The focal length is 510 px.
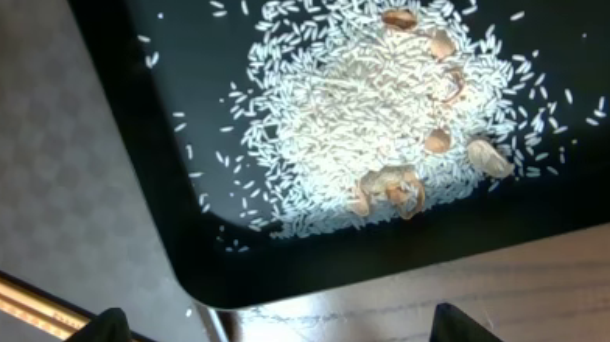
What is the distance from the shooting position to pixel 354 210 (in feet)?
0.863

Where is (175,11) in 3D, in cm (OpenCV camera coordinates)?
(-6.2, -7.6, 23.6)

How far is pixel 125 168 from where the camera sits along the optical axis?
25.9 centimetres

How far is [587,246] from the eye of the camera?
279mm

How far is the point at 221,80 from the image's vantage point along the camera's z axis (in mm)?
246

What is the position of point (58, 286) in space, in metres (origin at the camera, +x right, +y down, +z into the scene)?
(-0.142, 0.067, 0.281)

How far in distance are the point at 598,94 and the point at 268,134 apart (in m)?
0.161

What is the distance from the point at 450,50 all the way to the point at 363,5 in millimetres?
46

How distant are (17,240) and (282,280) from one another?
15.1 cm

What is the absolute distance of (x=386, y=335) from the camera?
297 mm

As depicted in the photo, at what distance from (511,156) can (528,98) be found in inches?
1.16

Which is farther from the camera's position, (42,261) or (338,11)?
(42,261)

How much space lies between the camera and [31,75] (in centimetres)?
24.3

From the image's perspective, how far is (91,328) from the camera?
8.2 cm

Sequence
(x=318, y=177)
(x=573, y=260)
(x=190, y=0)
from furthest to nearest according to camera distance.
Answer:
(x=573, y=260), (x=318, y=177), (x=190, y=0)

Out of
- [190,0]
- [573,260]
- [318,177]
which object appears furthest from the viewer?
[573,260]

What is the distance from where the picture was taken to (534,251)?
27.9cm

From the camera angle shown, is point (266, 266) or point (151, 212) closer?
point (151, 212)

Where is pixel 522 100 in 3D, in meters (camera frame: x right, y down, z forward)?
(0.105, -0.034, 0.251)

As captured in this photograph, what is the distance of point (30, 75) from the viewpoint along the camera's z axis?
24.3 cm

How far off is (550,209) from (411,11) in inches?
4.64

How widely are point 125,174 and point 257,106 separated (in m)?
0.080

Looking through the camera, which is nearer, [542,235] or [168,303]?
[542,235]
